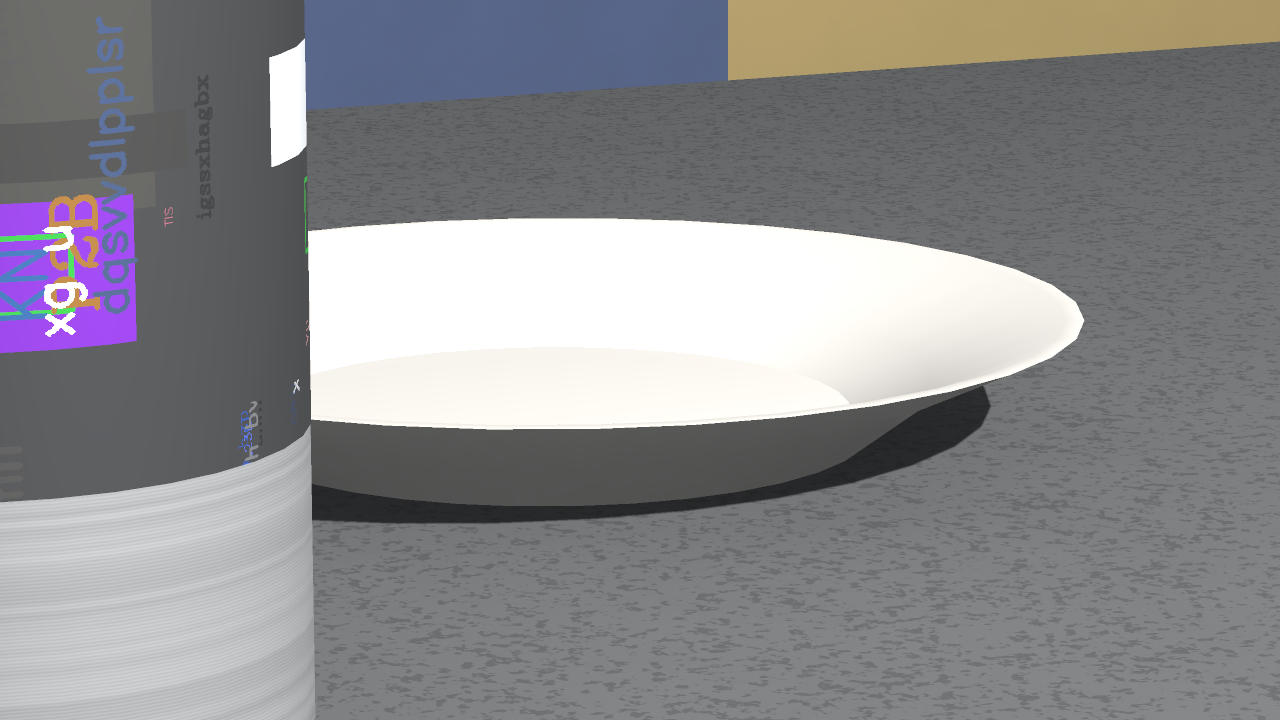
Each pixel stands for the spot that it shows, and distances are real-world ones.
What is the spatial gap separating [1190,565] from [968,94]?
46.5cm

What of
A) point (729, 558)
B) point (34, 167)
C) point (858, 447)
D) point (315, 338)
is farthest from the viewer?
point (315, 338)

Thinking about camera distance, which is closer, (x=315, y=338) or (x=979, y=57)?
(x=315, y=338)

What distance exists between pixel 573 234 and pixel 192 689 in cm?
28.8

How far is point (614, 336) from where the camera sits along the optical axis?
2.765 feet

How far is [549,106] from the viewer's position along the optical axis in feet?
3.742

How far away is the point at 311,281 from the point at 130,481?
268mm

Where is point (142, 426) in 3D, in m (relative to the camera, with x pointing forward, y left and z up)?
(0.580, 0.061, -0.008)

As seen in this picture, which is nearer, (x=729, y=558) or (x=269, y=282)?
(x=269, y=282)

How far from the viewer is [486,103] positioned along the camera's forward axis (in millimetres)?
1145

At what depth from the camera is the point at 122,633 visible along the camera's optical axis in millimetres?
584

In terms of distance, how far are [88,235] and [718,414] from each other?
0.757ft

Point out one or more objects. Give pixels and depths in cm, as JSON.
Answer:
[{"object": "plate", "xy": [639, 354], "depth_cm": 83.5}]

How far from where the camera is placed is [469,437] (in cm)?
70.8

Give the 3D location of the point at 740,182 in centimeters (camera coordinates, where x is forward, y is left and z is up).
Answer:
(103.4, -2.2, 3.9)

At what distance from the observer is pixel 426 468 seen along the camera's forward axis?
2.398 feet

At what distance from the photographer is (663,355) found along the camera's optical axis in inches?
32.83

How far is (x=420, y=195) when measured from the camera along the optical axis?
101.9 cm
